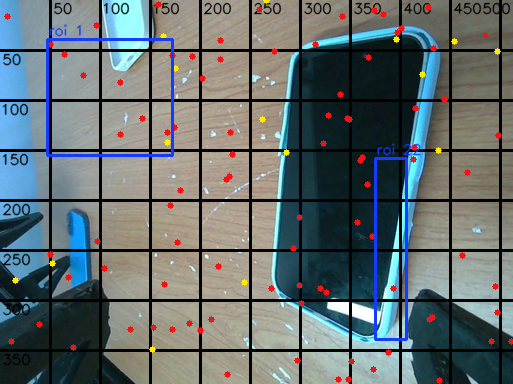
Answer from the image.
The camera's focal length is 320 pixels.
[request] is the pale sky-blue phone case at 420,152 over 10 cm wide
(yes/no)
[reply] no
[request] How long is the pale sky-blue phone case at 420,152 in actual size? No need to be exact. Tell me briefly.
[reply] around 15 cm
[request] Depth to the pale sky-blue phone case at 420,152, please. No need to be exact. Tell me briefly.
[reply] Around 13 cm.
